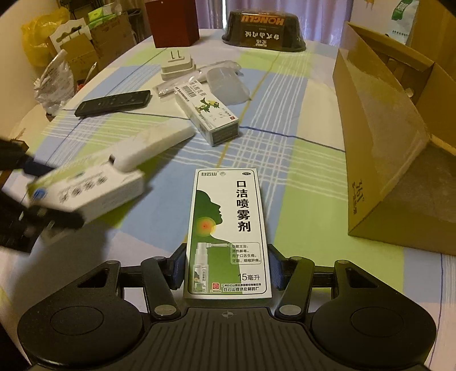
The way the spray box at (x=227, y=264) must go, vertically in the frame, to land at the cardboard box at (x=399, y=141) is up.
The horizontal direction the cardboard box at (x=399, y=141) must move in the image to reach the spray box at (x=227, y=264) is left.
